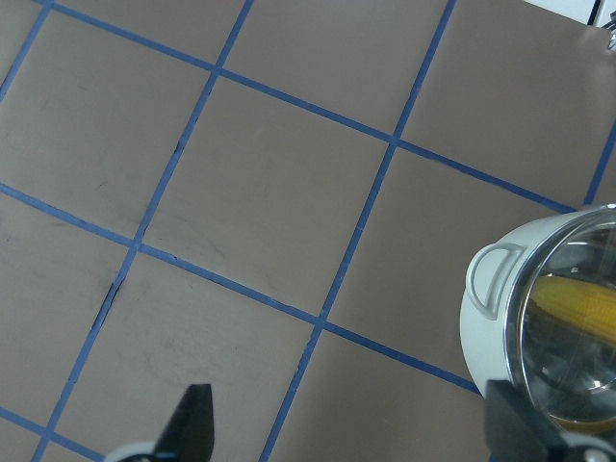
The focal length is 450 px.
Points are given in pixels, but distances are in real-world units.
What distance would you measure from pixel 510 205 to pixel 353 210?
0.622ft

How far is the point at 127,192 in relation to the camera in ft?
1.784

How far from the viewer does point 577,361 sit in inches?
18.56

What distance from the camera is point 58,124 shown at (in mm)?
555

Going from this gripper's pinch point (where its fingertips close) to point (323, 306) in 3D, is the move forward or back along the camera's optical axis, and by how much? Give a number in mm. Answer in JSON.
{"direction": "forward", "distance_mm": 365}

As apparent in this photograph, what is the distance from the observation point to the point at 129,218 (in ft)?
1.771

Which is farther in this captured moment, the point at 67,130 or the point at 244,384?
the point at 67,130

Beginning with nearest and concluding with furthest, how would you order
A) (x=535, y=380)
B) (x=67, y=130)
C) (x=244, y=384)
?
(x=535, y=380)
(x=244, y=384)
(x=67, y=130)

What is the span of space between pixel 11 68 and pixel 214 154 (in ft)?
0.940

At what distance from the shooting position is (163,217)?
0.540 meters

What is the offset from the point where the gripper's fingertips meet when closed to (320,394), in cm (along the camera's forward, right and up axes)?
(35.4, -0.3, -13.1)

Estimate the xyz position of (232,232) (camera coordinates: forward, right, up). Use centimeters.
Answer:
(53.7, -9.6, -0.3)

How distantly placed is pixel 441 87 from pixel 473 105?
0.149 feet

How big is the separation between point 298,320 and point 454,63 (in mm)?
373

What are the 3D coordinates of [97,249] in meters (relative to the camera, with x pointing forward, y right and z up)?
(0.536, -0.258, -0.024)

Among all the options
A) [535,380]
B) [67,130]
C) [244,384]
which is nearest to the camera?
[535,380]

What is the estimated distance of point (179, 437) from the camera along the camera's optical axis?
11.3cm

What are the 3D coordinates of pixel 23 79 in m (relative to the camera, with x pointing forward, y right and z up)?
(0.562, -0.366, 0.191)

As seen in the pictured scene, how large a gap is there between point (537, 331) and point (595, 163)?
22.8cm

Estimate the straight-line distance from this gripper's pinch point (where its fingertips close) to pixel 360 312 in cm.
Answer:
36.9

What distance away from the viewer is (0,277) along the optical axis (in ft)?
1.748

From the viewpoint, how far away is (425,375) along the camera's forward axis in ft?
1.691

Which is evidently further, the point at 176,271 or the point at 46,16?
the point at 46,16

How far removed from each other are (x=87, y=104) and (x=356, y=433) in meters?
0.515

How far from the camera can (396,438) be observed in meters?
0.508

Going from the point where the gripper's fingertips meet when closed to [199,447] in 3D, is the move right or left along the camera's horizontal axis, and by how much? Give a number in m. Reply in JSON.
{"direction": "left", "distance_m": 0.044}
